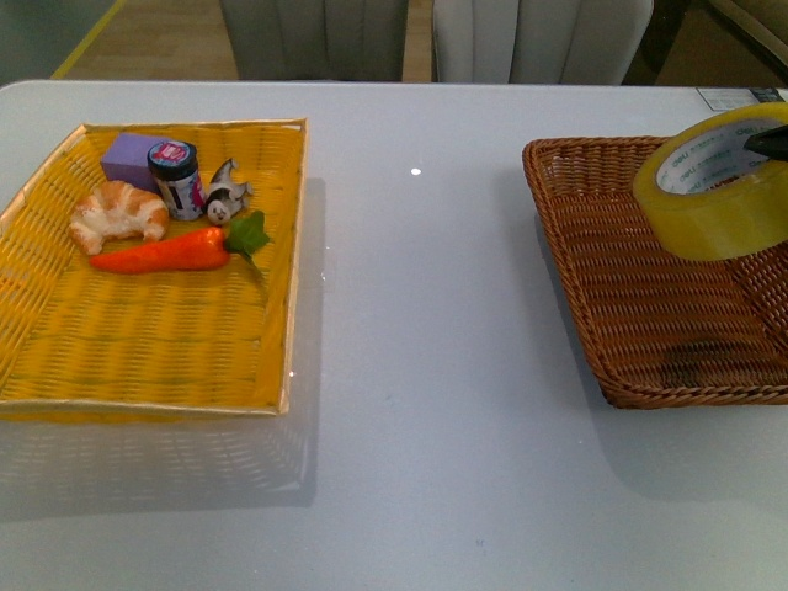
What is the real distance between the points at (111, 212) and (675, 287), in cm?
61.3
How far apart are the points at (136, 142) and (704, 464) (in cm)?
67.7
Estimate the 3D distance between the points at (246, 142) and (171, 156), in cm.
12.2
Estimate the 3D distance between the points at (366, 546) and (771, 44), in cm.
150.5
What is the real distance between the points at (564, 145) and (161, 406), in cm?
52.0
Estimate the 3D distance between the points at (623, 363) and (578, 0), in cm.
99.9
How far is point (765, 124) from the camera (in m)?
0.330
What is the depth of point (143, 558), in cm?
38.8
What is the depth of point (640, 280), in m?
0.510
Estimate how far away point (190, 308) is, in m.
0.492
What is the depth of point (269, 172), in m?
0.620
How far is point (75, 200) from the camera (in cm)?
53.7
